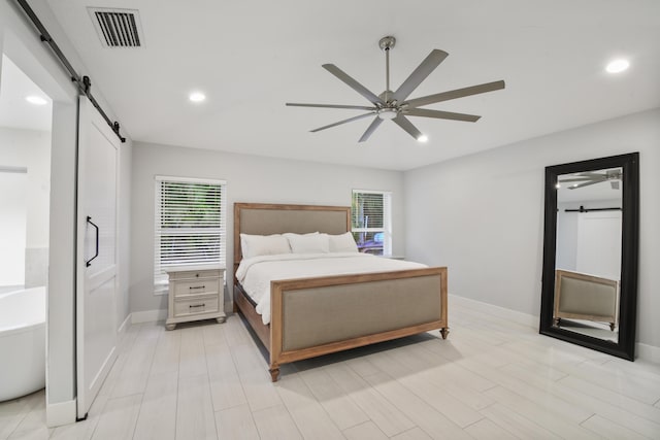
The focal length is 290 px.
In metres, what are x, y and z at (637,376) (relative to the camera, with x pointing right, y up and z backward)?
(2.58, -1.31, -2.44)

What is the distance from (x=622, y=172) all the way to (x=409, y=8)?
2.93 metres

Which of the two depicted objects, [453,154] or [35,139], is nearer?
[35,139]

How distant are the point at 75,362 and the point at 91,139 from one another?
1.50m

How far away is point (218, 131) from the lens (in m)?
3.46

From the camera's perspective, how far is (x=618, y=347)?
282cm

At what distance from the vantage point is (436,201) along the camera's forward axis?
516 cm

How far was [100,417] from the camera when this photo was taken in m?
1.90

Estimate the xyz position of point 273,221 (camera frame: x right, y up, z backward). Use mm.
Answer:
(-885, -16, -4586)

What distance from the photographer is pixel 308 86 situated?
2.40 meters

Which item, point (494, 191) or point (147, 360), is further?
point (494, 191)

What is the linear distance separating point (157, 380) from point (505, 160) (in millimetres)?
4699

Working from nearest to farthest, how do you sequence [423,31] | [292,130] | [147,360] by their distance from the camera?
1. [423,31]
2. [147,360]
3. [292,130]

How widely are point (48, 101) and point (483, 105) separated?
155 inches

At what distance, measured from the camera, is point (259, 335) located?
114 inches

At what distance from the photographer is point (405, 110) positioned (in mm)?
2029

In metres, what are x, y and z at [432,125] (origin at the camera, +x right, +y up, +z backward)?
(1.18, 1.09, -3.35)

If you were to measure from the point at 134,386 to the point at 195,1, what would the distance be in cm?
266

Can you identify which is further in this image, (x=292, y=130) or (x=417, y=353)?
(x=292, y=130)

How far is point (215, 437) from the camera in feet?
5.67

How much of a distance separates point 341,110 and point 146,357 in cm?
302

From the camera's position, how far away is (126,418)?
189cm

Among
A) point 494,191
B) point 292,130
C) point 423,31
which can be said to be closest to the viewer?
point 423,31
